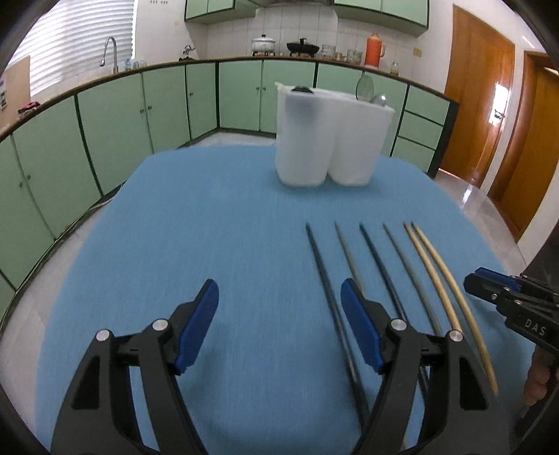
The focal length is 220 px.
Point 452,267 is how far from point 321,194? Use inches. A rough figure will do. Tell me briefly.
The estimated distance from point 452,267 to point 321,194 is 7 inches.
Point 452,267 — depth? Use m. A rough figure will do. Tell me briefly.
From the viewpoint of this photo, point 452,267 is 0.18 metres away.
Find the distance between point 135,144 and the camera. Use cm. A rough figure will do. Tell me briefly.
From the viewpoint of this photo, point 135,144 is 108 centimetres away.
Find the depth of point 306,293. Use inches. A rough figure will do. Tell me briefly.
From the viewpoint of this photo, point 306,293 is 6 inches away.
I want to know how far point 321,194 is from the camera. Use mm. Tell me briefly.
Point 321,194 appears at a camera distance of 264 millimetres.
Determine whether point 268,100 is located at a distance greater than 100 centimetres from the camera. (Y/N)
Y.
